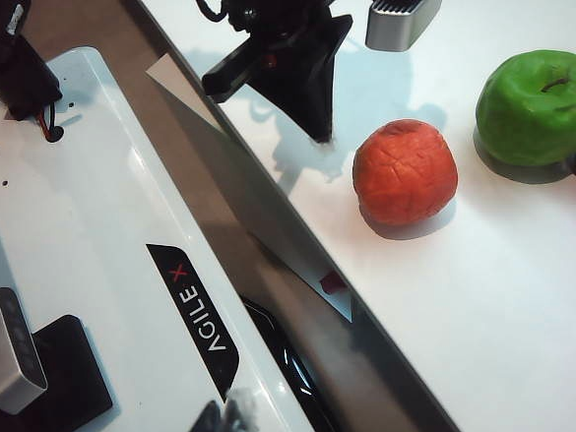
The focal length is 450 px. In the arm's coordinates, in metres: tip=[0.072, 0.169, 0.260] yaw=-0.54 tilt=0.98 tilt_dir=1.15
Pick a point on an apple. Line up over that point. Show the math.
Apple: at (527, 105)
Spot straight below the gripper: (316, 427)
Gap right in the picture ≈ 0.150 m
Gap up in the picture ≈ 0.196 m
Picture right, in the arm's axes = (cos(yaw), sin(yaw)) = (cos(-0.54), sin(-0.54)) = (0.858, -0.514)
Picture up, in the arm's axes = (-sin(yaw), cos(yaw)) = (0.514, 0.858)
Move = gap right × picture right + gap up × picture up = 0.150 × (0.858, -0.514) + 0.196 × (0.514, 0.858) = (0.229, 0.091) m
New position = tip + move = (0.072, 0.169) + (0.229, 0.091) = (0.301, 0.260) m
Length of the move = √(0.229² + 0.091²) = 0.246 m
Lined up before the move (within 0.02 m)? 0.246 ≥ 0.02, so no
